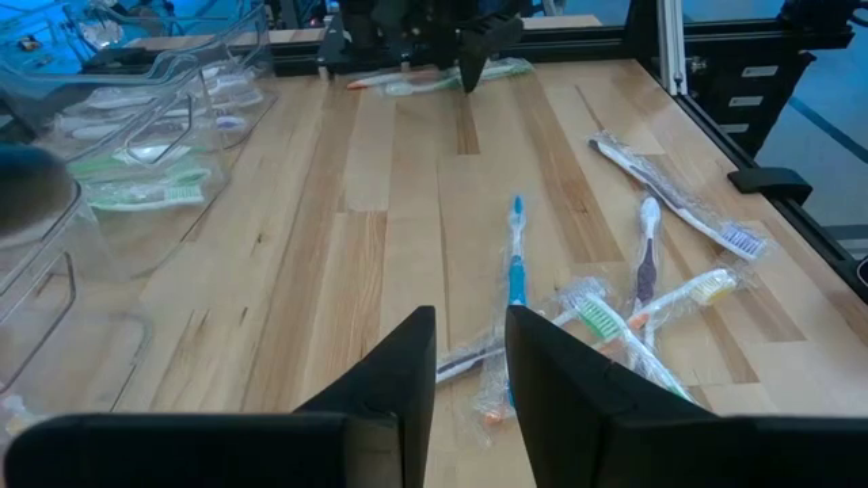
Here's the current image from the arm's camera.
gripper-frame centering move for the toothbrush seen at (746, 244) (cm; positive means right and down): (21.1, 4.9)
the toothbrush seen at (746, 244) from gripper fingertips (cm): 29.3
